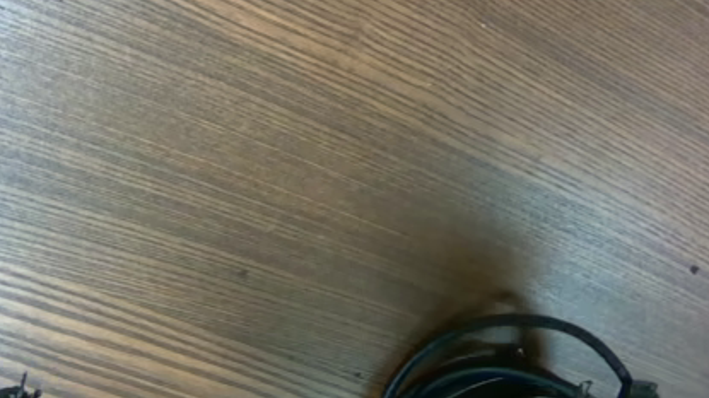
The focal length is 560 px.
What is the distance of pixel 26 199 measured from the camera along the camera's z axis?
0.21 metres

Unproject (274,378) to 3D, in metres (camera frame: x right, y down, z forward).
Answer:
(-0.038, 0.085, 0.258)

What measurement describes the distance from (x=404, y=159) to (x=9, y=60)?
161mm

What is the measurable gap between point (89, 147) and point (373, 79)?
118 mm

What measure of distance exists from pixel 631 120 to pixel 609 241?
6.1cm

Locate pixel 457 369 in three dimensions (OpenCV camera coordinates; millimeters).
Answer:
(50, 84, 272)

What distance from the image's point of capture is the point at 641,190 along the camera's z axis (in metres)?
0.29

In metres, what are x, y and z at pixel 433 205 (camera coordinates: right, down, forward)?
(0.035, 0.003, 0.258)

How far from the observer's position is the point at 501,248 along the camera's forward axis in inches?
10.76

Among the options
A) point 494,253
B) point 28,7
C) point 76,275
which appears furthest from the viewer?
point 494,253

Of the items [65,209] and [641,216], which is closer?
[65,209]

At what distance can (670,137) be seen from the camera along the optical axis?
284mm

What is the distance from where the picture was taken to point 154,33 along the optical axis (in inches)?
8.17

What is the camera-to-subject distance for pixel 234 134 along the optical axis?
8.86 inches

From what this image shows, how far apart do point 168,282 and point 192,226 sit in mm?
27

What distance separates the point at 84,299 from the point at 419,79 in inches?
6.70

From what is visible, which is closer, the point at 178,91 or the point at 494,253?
the point at 178,91

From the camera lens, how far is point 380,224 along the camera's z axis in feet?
0.83

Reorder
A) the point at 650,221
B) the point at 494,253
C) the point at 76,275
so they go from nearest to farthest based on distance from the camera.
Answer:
the point at 76,275, the point at 494,253, the point at 650,221

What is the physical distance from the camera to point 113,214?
21.9 centimetres

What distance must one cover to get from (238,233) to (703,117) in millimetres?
231

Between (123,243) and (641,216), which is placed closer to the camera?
(123,243)

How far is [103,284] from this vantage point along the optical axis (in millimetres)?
224
